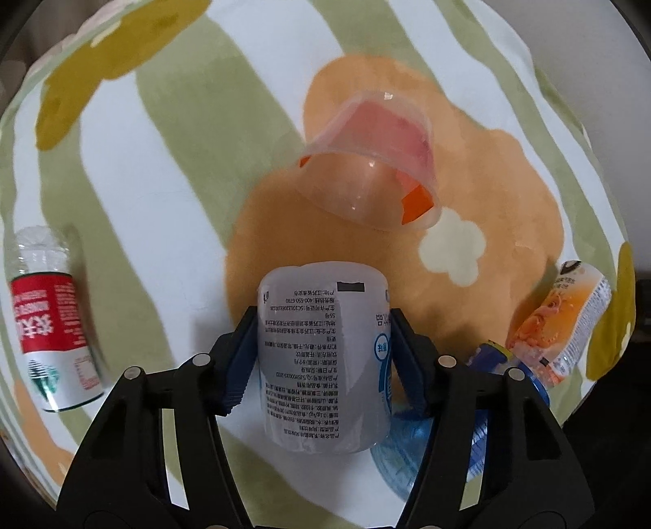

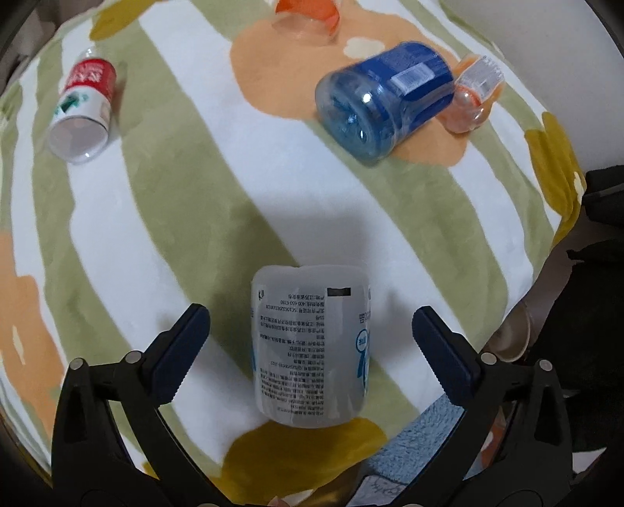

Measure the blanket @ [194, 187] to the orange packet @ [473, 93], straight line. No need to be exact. Around 9 inches.
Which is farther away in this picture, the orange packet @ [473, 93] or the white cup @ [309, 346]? The orange packet.
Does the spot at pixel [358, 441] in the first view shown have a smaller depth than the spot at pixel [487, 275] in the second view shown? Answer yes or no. Yes.
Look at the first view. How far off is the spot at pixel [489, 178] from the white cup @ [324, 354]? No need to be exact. Around 6 inches.
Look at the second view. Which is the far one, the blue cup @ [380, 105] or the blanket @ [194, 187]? The blanket.
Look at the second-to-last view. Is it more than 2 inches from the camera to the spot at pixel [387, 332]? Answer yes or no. Yes.
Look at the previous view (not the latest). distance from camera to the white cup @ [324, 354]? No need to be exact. Around 3 inches.
